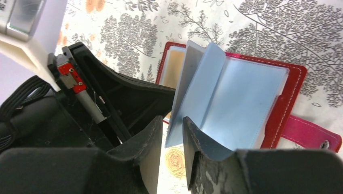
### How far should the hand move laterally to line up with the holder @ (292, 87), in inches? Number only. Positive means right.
+4.1

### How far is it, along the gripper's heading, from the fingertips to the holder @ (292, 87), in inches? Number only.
0.9

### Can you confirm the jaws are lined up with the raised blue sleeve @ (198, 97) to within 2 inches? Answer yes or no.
Yes.

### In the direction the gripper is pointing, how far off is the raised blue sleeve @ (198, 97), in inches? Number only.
1.0

